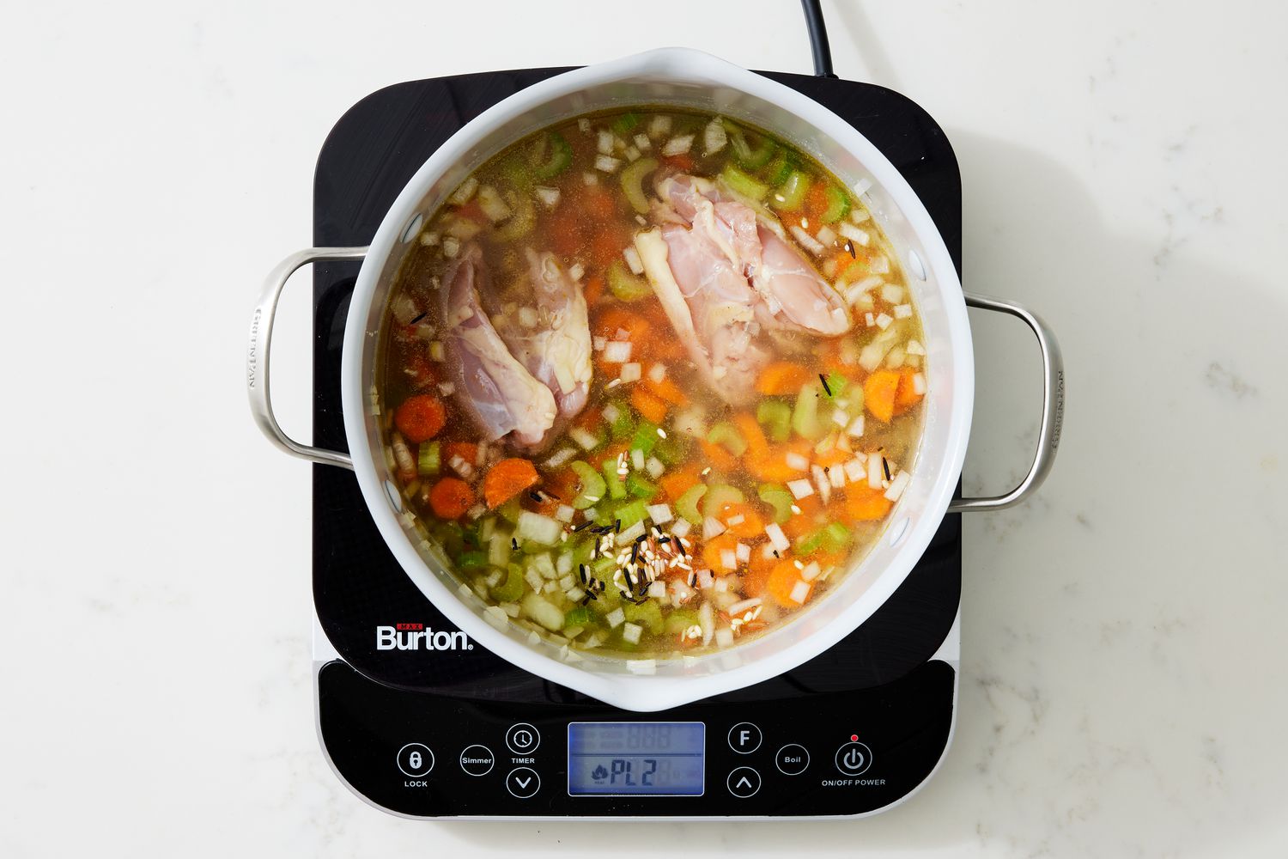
How far is the pot rim at x=912, y=537 from the cooktop control panel at x=638, y=753, in centimetres? No need to be exact.
=> 18
Which is farther from the spot the photo was taken from, the induction cooktop at x=540, y=722 or the pot handle at x=264, y=348?
=> induction cooktop
Report the depth value at the pot rim at x=912, y=537. Measure in centimetres. No need to be exact.
=> 54
Please report the distance between the lens and the cooktop control panel at x=638, y=753. Measure in centimetres. No need to be exact.
=> 61
depth of the white pot at x=930, y=299
Measure in centimetres. No need to be exact.
=> 56
What's the distance to the spot at x=100, y=205 from the camera position, in centimetres? No need to be exact.
=> 64
